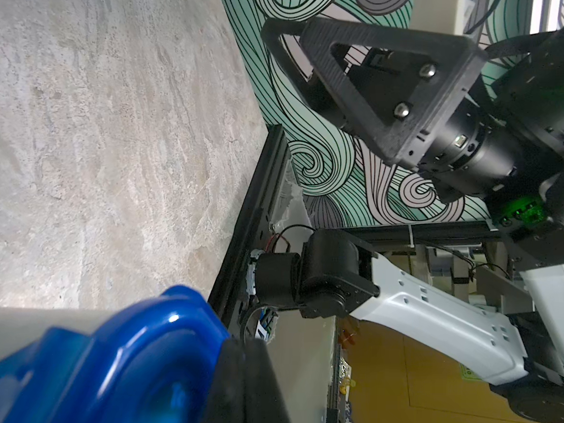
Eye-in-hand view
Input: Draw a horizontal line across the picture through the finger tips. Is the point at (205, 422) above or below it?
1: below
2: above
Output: 1
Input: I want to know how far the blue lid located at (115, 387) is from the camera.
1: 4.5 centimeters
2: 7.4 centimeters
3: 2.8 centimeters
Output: 2
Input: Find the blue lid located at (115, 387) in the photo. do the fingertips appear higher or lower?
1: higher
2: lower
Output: 1
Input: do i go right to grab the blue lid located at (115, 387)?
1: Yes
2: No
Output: 2
